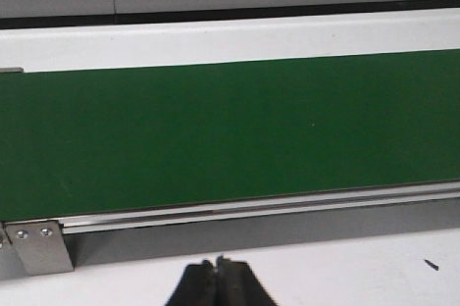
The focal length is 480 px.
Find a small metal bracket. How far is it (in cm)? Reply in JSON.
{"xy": [37, 240], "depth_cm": 33.4}
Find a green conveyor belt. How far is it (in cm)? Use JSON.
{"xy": [48, 144], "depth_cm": 36.2}
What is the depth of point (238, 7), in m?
0.596
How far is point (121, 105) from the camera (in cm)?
39.2
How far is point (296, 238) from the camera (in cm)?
40.8
